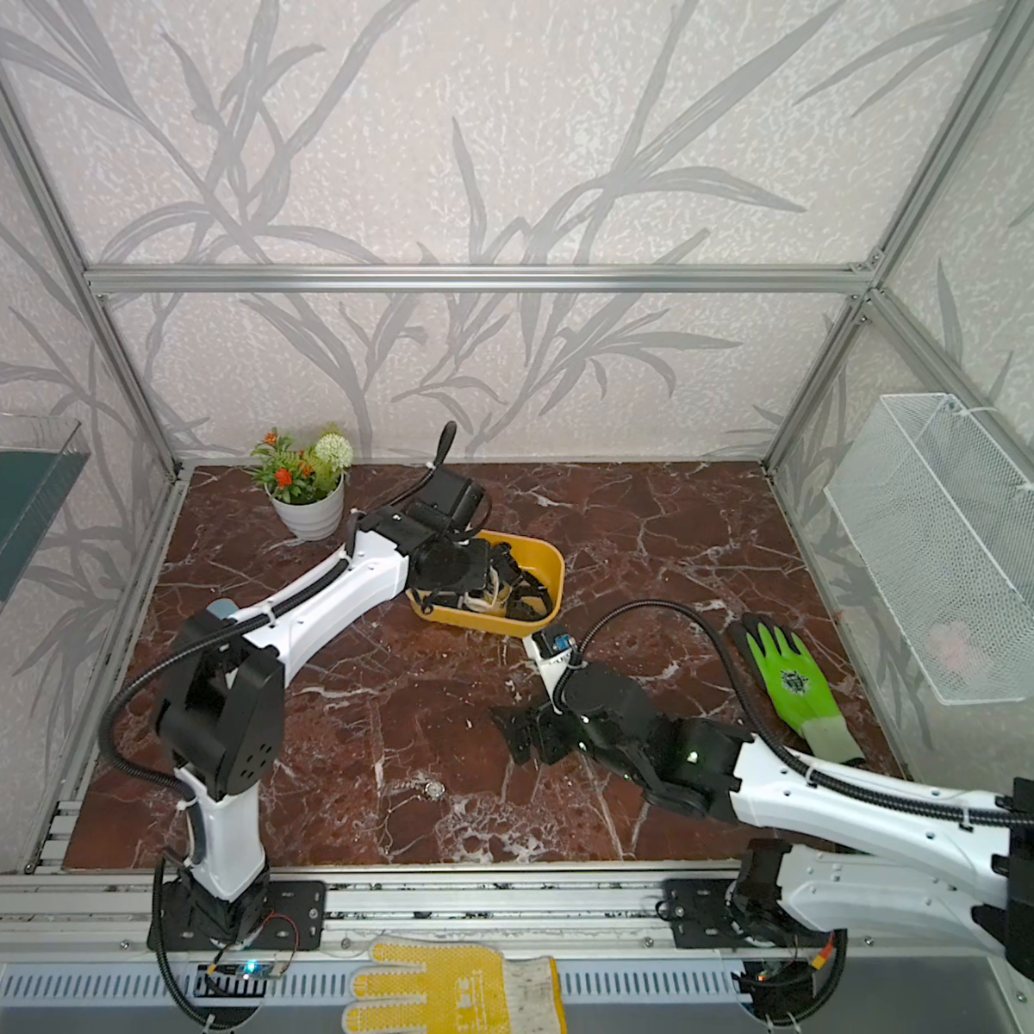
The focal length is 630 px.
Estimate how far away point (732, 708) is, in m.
0.920
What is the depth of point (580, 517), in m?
1.151
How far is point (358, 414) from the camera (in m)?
1.194
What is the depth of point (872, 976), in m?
0.711
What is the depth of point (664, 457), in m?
1.269
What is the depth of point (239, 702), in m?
0.472
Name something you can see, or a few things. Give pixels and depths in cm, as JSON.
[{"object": "artificial green flower plant", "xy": [294, 474], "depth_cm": 100.5}, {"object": "green and black work glove", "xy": [794, 680], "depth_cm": 92.3}]
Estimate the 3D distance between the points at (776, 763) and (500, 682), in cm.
45.7
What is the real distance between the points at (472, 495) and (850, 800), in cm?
43.7
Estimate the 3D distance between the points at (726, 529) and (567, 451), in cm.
33.0
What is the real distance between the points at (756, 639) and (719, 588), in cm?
11.2
